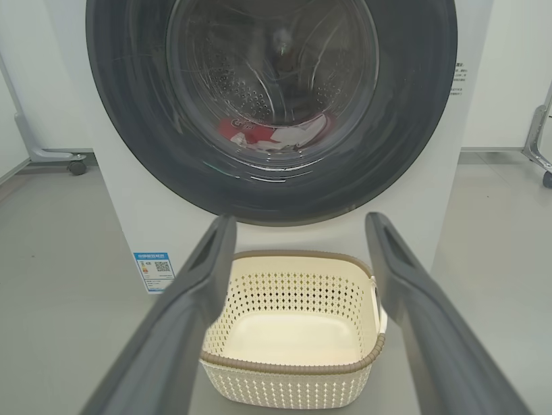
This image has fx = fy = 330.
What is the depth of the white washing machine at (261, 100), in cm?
43.3
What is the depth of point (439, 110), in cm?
40.1
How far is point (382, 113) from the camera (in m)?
0.430
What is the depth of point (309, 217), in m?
0.475
